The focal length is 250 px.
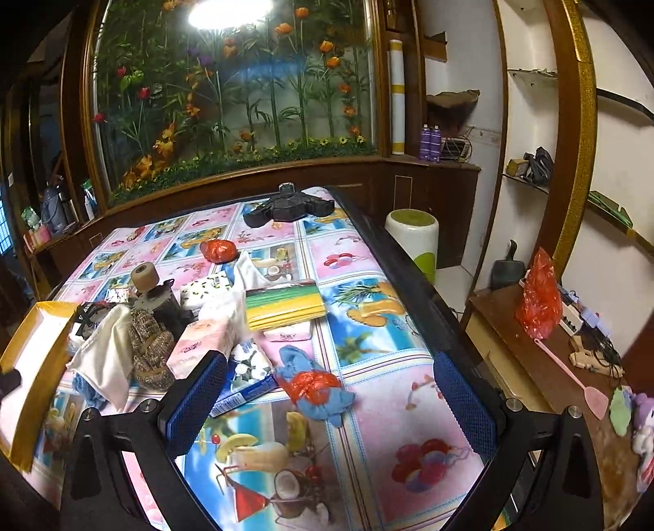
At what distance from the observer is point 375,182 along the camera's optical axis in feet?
4.44

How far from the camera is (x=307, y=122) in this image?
3.908 ft

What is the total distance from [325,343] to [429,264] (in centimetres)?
110.3

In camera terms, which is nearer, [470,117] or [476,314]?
[476,314]

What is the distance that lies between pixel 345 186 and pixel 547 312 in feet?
3.81

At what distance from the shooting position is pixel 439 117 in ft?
3.82

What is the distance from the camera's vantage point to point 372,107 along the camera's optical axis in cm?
117.4

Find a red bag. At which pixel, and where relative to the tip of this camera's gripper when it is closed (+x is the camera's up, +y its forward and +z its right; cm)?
(315,388), offset (-5.2, 6.4, -1.4)

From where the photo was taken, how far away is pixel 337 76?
1.05 meters

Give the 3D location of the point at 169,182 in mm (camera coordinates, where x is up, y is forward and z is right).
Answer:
(557, 1143, -918)

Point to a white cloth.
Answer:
(104, 360)

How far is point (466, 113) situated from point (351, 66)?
757mm

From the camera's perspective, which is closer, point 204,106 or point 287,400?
point 287,400

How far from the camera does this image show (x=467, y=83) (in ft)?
3.41

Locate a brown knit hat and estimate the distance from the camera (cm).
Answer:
(149, 347), 18.9 cm

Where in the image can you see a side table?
[544,368]

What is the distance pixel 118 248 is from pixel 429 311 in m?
0.75

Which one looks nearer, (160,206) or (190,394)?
(190,394)

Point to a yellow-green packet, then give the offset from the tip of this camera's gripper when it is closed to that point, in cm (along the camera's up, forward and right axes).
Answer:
(284, 304), offset (1.1, 12.7, -4.8)

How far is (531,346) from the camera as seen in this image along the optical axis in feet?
2.19

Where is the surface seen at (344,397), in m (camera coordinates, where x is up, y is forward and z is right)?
(-0.095, 0.190, 0.011)

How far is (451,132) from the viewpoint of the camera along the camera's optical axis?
4.040ft
